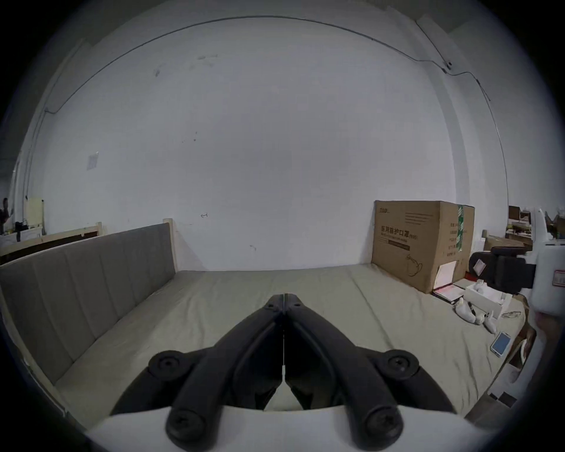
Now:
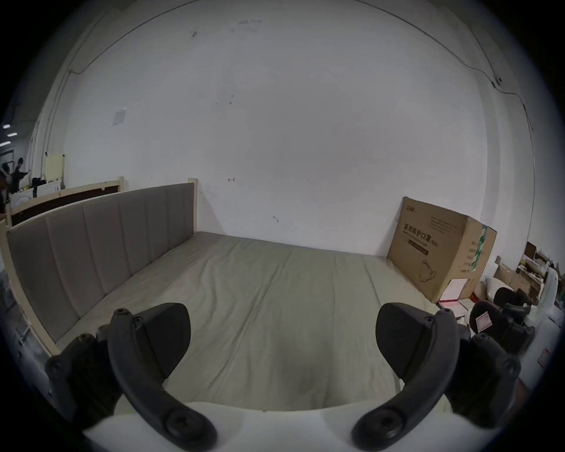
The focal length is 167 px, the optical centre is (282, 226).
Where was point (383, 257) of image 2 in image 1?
[367, 263]
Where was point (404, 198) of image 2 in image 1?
[375, 202]
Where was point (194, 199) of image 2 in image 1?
[171, 238]
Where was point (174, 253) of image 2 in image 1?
[158, 294]
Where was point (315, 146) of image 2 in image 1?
[279, 170]
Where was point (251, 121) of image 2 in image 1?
[216, 155]
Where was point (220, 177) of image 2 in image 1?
[193, 214]
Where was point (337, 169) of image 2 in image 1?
[304, 189]
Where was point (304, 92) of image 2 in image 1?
[262, 120]
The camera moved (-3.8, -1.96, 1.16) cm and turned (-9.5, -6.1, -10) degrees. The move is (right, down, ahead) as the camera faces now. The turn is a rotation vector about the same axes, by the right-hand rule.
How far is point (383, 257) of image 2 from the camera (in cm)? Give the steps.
Match in image 1: (367, 263)
Lens distortion: too large to triangulate
Depth: about 116.6 cm
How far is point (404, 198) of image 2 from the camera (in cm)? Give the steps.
Match in image 1: (375, 202)
Lens distortion: too large to triangulate
Depth: about 104.4 cm
